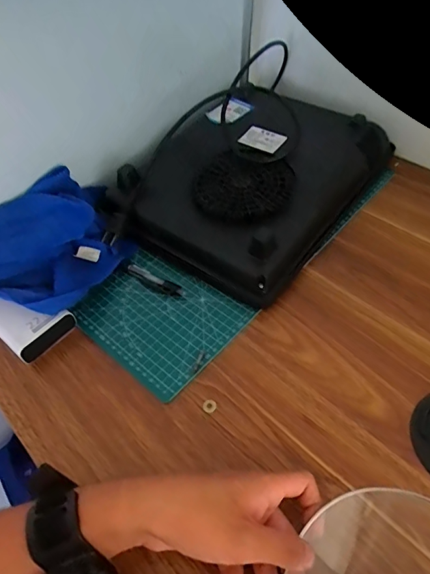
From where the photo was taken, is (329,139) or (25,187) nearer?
(25,187)

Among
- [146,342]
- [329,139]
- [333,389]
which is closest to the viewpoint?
[333,389]

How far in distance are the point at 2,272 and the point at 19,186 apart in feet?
0.329

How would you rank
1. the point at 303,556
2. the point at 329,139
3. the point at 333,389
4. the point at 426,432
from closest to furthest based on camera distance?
the point at 303,556, the point at 426,432, the point at 333,389, the point at 329,139

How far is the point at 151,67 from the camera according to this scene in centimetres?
52.8

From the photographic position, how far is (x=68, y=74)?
38.0cm

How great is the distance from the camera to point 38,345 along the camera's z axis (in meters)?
0.438

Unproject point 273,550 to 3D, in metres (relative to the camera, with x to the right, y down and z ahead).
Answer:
(0.038, 0.170, 0.273)

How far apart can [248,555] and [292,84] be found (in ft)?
2.135

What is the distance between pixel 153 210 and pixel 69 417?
0.880 ft

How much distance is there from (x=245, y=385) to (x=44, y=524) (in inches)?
7.97

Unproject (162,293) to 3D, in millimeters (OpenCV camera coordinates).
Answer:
(-60, 7, 484)

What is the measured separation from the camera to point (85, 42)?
387 mm

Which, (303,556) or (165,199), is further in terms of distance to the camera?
(165,199)

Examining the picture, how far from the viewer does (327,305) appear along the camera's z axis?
46.1 cm

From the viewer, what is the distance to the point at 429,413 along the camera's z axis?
0.367 metres

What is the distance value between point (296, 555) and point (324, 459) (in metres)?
0.099

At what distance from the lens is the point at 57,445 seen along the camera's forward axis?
384mm

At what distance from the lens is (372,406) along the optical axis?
385 mm

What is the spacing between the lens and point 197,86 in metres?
0.632

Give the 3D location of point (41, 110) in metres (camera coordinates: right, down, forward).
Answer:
(-0.155, -0.158, 0.377)

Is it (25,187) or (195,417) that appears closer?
(195,417)

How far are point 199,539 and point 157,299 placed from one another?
0.265 m
